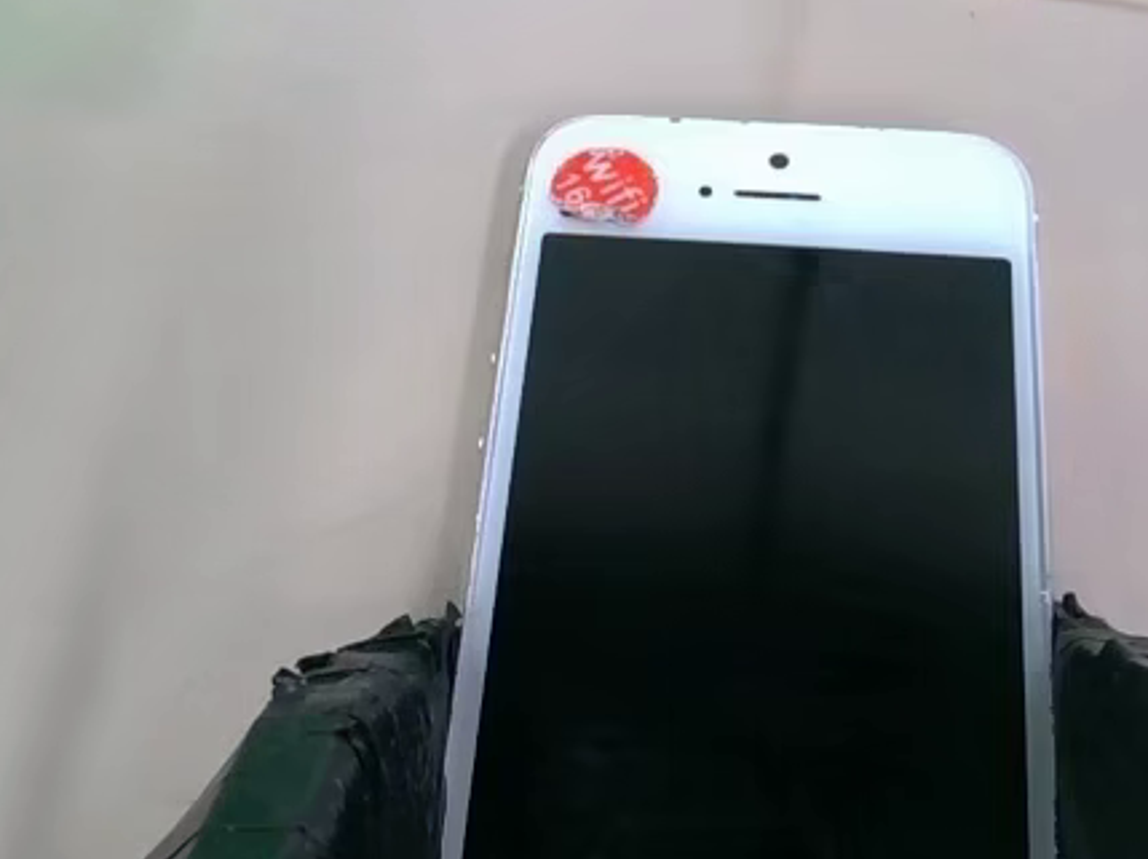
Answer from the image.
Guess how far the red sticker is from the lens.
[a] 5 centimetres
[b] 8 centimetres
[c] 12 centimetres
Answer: [c]
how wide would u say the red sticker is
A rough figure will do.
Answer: 1 centimetre
